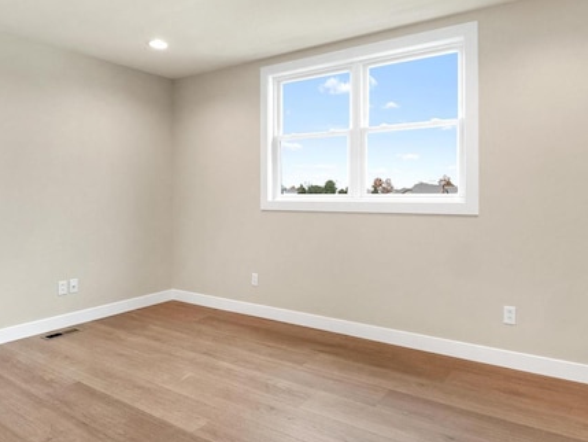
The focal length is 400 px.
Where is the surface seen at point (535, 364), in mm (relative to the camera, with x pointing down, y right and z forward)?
(966, 1639, 2750)

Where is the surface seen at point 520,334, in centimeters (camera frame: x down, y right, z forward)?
(78, 157, 281)

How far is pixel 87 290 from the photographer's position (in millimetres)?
4033

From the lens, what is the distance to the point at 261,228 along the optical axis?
410cm

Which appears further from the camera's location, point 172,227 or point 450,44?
point 172,227

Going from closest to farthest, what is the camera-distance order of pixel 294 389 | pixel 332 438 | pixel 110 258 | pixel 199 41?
pixel 332 438 → pixel 294 389 → pixel 199 41 → pixel 110 258

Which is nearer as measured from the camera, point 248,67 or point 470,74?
point 470,74

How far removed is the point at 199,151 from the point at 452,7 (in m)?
2.91

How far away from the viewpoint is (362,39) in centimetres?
338

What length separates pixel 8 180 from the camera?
344 centimetres

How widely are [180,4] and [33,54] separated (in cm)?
164

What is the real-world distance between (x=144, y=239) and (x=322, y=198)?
213 centimetres

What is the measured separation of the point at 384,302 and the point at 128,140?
310cm

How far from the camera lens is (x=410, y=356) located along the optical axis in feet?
10.1

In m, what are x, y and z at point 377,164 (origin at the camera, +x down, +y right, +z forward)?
(-0.50, 0.73, 3.48)

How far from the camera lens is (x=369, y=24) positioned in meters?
3.11

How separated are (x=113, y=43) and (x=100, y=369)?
272cm

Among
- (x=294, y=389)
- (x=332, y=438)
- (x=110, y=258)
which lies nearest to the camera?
(x=332, y=438)

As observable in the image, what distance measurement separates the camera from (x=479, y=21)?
285 cm

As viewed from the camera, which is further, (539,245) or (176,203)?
(176,203)

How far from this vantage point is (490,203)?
9.45 ft

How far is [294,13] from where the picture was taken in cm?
293

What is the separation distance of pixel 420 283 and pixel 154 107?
11.3ft
